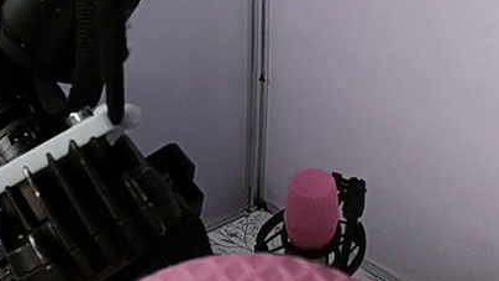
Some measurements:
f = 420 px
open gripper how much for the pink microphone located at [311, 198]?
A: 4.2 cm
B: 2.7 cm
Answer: A
